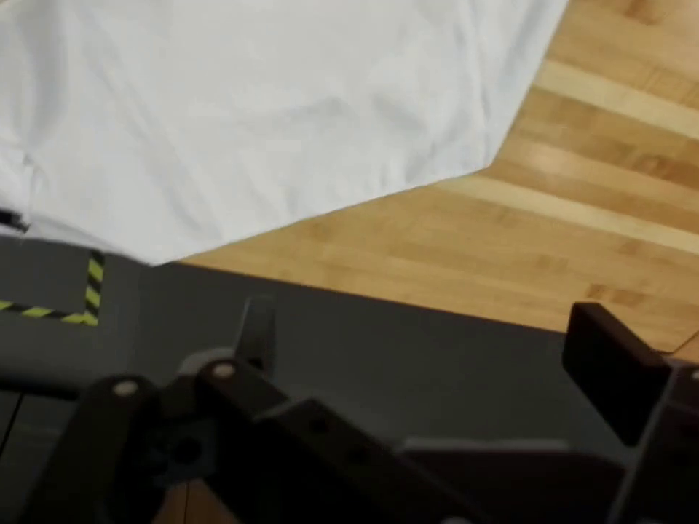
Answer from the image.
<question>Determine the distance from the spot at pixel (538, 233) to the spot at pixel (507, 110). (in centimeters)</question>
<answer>19.0</answer>
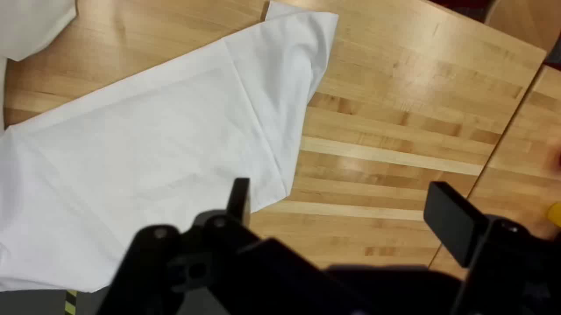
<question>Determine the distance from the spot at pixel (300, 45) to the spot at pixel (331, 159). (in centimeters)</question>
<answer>22.6</answer>
